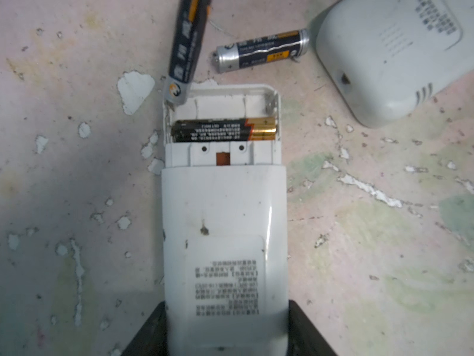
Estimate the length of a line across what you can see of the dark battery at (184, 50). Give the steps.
True span ≈ 1.0 cm
Opposite edges: (171, 48), (199, 53)
Span in pixels = √((199 - 171)² + (53 - 48)²) = 28 px
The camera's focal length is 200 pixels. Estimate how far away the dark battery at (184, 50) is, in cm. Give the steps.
Distance from the camera = focal length × true span / span in pixels = 200 × 1.0 / 28 = 7.1 cm
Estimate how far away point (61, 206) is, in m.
0.101
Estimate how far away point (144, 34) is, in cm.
10.1
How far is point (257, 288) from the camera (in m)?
0.081
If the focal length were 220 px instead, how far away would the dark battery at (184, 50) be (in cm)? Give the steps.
Distance from the camera = focal length × true span / span in pixels = 220 × 1.0 / 28 = 7.9 cm
